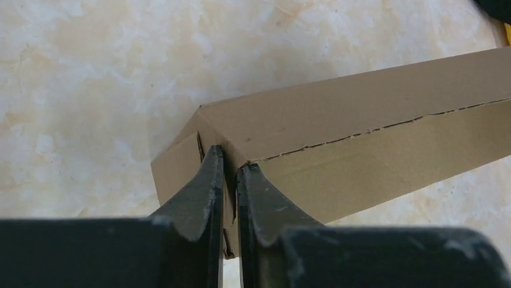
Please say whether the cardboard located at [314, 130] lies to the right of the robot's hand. yes
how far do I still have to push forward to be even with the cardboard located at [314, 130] around 0.4 inches
